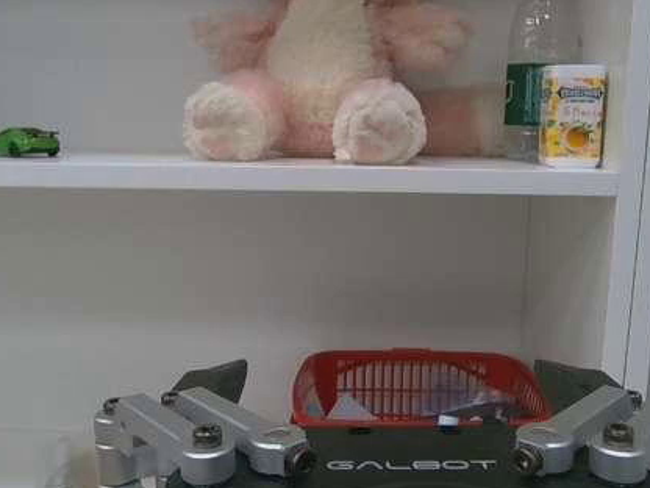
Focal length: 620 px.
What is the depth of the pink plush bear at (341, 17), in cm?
57.3
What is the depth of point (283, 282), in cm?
72.2
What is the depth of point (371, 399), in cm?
72.0
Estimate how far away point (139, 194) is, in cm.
70.4
